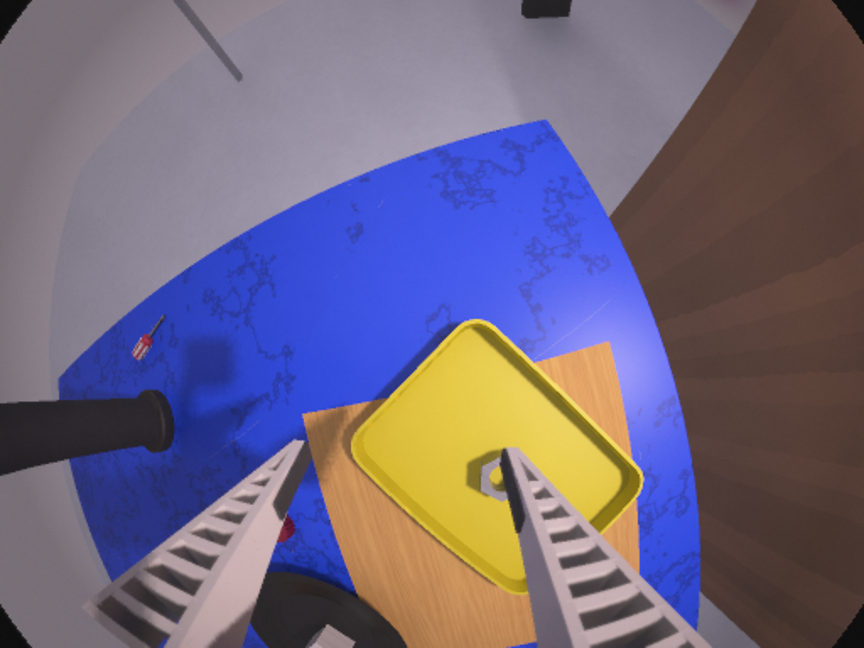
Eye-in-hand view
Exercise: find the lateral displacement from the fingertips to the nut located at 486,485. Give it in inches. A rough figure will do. 2 in right.
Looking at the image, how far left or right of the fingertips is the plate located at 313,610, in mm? 133 mm left.
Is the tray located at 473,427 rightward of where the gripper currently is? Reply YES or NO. YES.
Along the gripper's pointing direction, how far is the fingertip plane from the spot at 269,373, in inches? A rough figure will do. Approximately 8 in.
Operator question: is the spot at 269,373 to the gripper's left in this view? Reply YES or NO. YES.
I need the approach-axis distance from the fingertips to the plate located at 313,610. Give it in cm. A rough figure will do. Approximately 5 cm.
